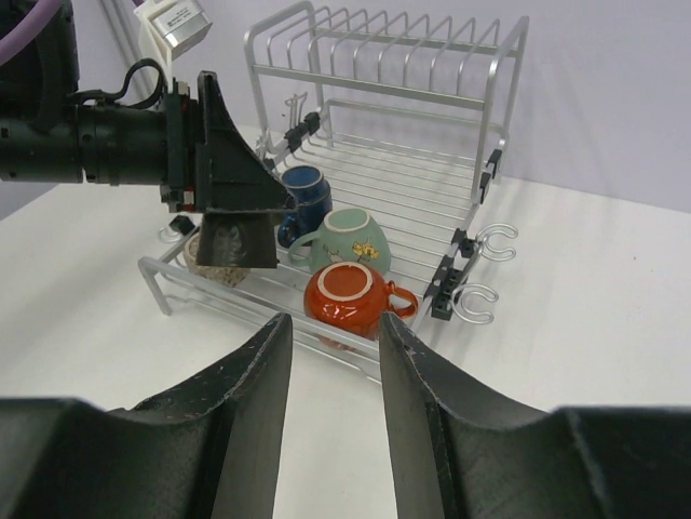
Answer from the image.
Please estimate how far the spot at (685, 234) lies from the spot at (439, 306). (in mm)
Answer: 382 millimetres
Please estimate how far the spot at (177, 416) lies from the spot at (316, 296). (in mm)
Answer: 321 millimetres
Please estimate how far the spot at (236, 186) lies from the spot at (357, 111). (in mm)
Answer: 446 millimetres
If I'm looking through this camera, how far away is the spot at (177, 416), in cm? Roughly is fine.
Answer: 6 centimetres
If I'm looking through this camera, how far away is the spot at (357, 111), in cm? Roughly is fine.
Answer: 71 centimetres
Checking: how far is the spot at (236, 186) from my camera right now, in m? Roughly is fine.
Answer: 0.32 metres
